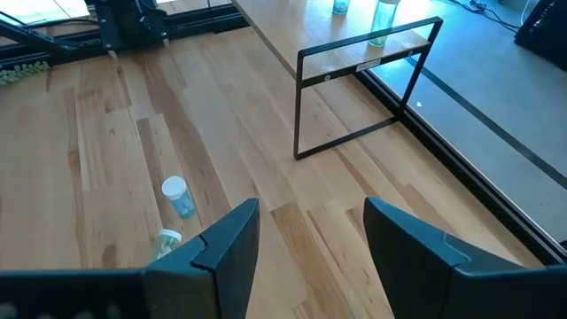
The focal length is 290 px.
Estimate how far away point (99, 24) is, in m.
0.573
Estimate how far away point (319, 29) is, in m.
0.386
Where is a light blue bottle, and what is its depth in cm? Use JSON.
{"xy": [174, 186], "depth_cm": 33.2}
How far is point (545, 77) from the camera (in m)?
2.026
